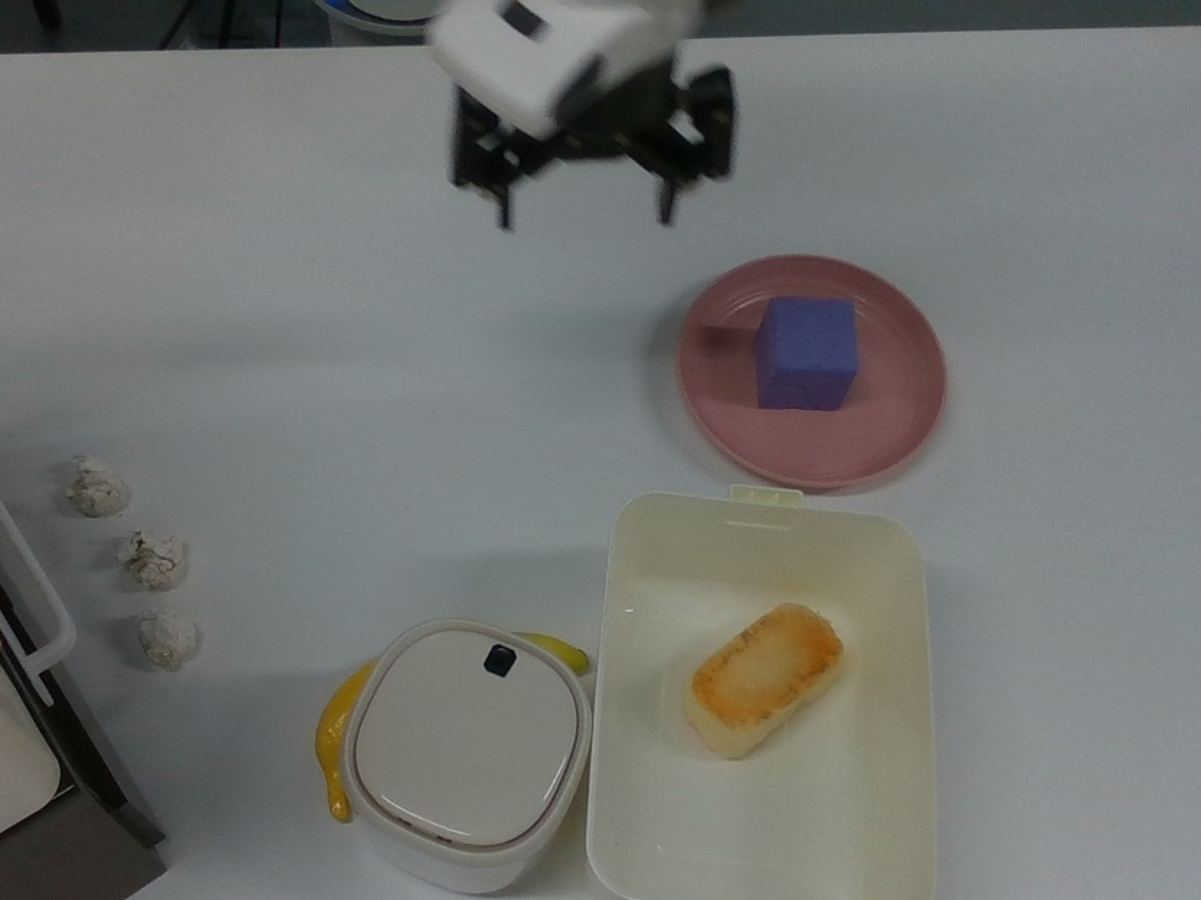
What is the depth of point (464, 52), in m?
0.548
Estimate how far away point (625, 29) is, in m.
0.542
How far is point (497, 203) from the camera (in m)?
0.727
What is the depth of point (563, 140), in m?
0.657
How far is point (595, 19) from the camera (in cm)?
53.8
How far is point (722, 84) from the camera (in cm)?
65.5
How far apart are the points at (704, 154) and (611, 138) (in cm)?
6.7
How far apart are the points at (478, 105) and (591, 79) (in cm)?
10.5
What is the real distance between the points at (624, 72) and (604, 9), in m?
0.053
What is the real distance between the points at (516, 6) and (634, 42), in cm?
5.3
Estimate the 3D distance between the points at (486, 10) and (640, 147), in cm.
14.3
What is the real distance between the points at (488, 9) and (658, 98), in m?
0.108
